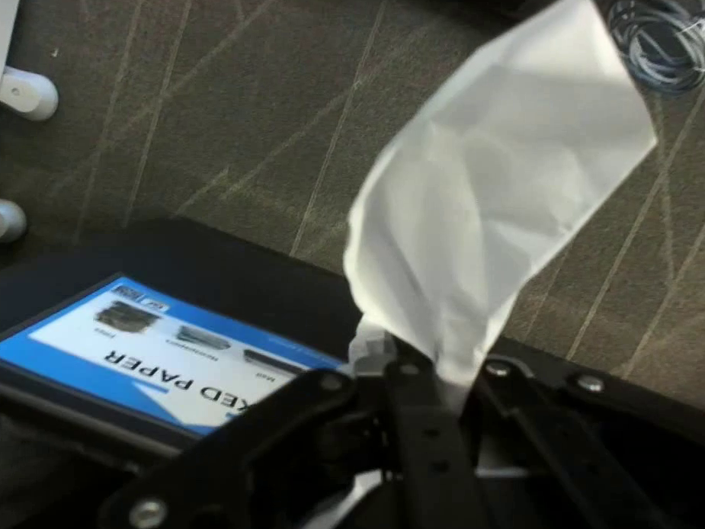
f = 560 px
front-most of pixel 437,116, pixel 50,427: Pixel 437,116.
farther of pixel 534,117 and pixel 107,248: Pixel 107,248.
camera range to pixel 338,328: 681 millimeters.
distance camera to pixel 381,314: 143 millimeters.
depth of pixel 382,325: 143 millimeters.
